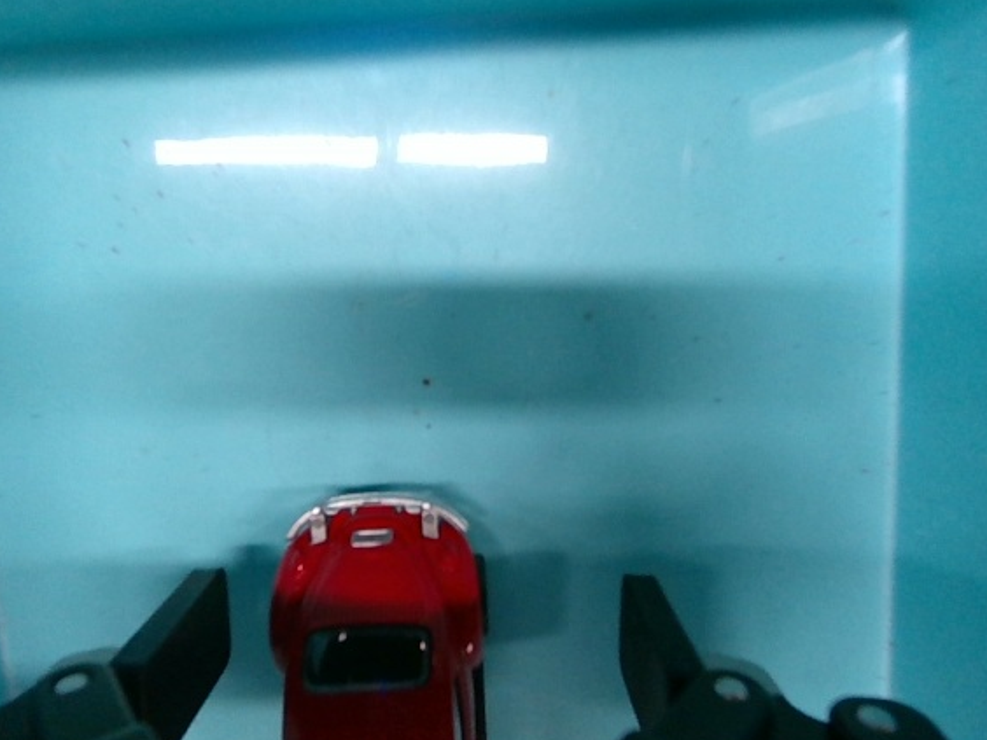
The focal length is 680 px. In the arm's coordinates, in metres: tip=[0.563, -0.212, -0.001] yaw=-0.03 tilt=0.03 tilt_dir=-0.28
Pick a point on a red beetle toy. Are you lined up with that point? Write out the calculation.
Red beetle toy: pixel (378, 632)
Where the gripper would land: (430, 592)
Error right in the picture ~ -0.009 m
Error up in the picture ~ 0.008 m (measured parallel to the ground, though from here the point appears below the landing spot)
Picture right, in the arm's axes = (cos(yaw), sin(yaw)) = (cos(-0.03), sin(-0.03)) = (1.000, -0.030)
Picture up, in the arm's axes = (-sin(yaw), cos(yaw)) = (0.030, 1.000)
Move = error right * picture right + error up * picture up = -0.009 * (1.000, -0.030) + 0.008 * (0.030, 1.000) = (-0.009, 0.008) m
New position = tip + move = (0.563, -0.212) + (-0.009, 0.008) = (0.554, -0.204) m
Distance to move = sqrt((-0.009)**2 + 0.008**2) = 0.012 m
Lined up (within 0.02 m)? 0.012 < 0.02, so yes
